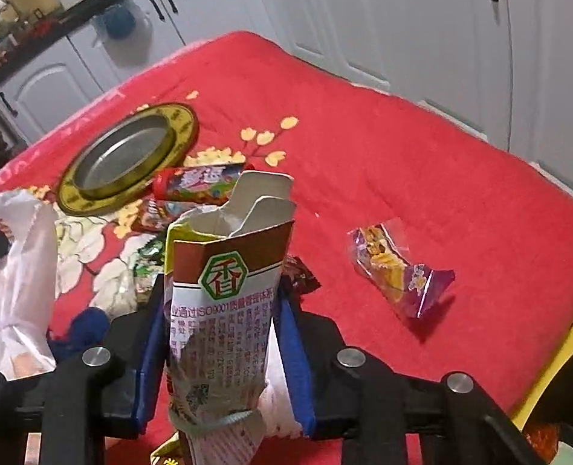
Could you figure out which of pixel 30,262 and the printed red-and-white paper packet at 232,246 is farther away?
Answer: pixel 30,262
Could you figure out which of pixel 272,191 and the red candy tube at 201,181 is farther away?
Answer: red candy tube at 201,181
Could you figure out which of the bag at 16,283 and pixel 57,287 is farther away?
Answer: pixel 57,287
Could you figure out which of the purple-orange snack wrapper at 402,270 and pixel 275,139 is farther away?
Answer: pixel 275,139
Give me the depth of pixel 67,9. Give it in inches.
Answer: 57.0
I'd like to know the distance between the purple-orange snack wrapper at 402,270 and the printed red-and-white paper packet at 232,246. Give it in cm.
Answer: 12.9
